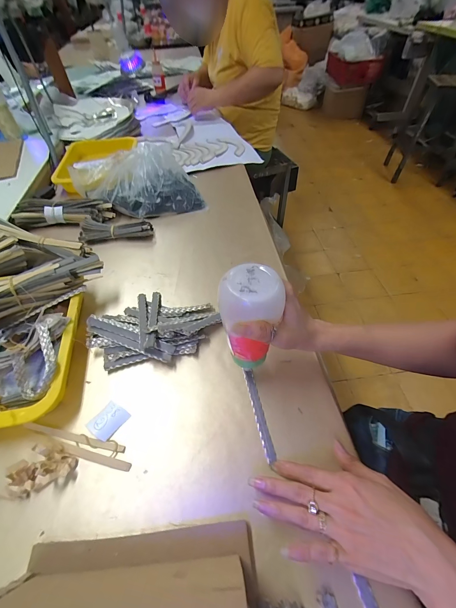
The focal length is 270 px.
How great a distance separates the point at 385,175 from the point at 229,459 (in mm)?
2313

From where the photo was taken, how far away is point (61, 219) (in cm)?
58.2

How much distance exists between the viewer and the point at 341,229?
167.7 cm

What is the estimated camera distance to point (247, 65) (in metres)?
0.87

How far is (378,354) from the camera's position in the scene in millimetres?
344

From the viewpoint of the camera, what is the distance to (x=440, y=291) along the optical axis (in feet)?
4.43

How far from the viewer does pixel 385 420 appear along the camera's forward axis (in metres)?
0.38

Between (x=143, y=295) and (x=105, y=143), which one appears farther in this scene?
(x=105, y=143)

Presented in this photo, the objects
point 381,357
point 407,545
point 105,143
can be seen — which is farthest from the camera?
point 105,143

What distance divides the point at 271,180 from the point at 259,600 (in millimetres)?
1316

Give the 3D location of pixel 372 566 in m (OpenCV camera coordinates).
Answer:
(0.119, 0.215, 0.224)

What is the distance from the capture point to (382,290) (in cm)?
135.1

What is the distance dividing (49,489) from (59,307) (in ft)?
0.79

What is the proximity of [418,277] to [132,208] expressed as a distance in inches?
57.39

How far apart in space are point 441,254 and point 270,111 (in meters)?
1.24

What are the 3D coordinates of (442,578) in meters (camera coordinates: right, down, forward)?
(0.163, 0.208, 0.206)

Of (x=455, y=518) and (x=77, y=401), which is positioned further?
(x=77, y=401)

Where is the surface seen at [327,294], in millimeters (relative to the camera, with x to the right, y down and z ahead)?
(493, -46, 1355)

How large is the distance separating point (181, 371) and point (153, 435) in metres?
0.09

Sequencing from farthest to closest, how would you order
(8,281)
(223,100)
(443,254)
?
1. (443,254)
2. (223,100)
3. (8,281)

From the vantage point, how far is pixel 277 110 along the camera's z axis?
3.413ft

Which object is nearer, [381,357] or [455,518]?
[455,518]

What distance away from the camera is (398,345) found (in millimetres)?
335
